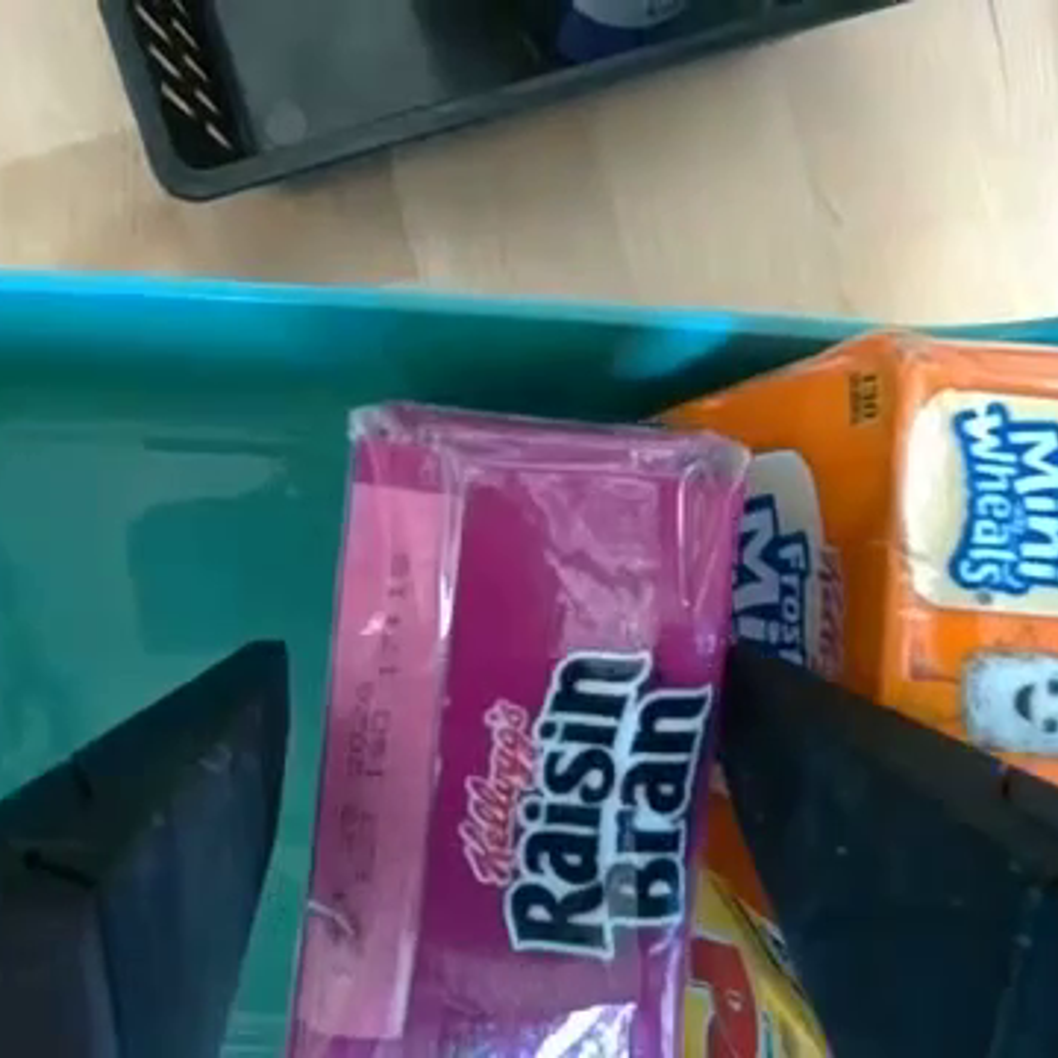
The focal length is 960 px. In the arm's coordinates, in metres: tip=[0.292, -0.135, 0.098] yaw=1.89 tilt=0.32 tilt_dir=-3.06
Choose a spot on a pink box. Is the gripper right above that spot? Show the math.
Pink box: pixel (512, 747)
Where the gripper would land: (512, 688)
Offset right in the image ~ -0.003 m
Offset up in the image ~ -0.002 m
Image right, in the arm's axes = (cos(yaw), sin(yaw)) = (cos(1.89), sin(1.89)) = (-0.314, 0.949)
Image up, in the arm's axes = (-sin(yaw), cos(yaw)) = (-0.949, -0.314)
Move = offset right * image right + offset up * image up = -0.003 * (-0.314, 0.949) + (-0.002) * (-0.949, -0.314) = (0.003, -0.002) m
New position = tip + move = (0.292, -0.135) + (0.003, -0.002) = (0.295, -0.137) m
Distance to move = sqrt(0.003**2 + (-0.002)**2) = 0.004 m
Lined up (within 0.02 m)? 0.004 < 0.02, so yes
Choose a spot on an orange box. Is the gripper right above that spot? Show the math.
Orange box: pixel (1030, 574)
Where the gripper would land: (512, 688)
Offset right in the image ~ 0.048 m
Offset up in the image ~ 0.016 m
Image right, in the arm's axes = (cos(yaw), sin(yaw)) = (cos(1.89), sin(1.89)) = (-0.314, 0.949)
Image up, in the arm's axes = (-sin(yaw), cos(yaw)) = (-0.949, -0.314)
Move = offset right * image right + offset up * image up = 0.048 * (-0.314, 0.949) + 0.016 * (-0.949, -0.314) = (-0.030, 0.041) m
New position = tip + move = (0.292, -0.135) + (-0.030, 0.041) = (0.262, -0.094) m
Distance to move = sqrt((-0.030)**2 + 0.041**2) = 0.051 m
Lined up (within 0.02 m)? 0.051 >= 0.02, so no
